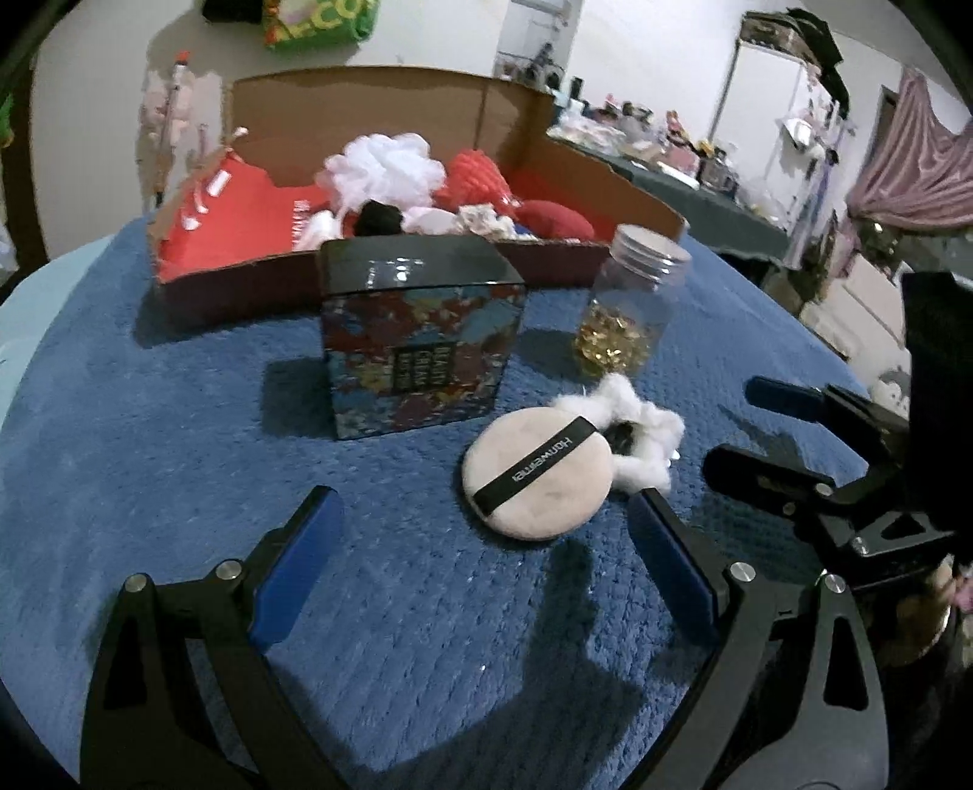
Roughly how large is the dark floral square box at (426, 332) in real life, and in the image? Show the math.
Real size ~ 7.6 cm
Endpoints: (414, 235), (438, 424)
Size in the image = sqrt((438 - 414)**2 + (424 - 235)**2) = 191 px
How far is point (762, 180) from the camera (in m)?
1.257
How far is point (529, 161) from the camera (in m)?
0.410
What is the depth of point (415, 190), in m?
0.256
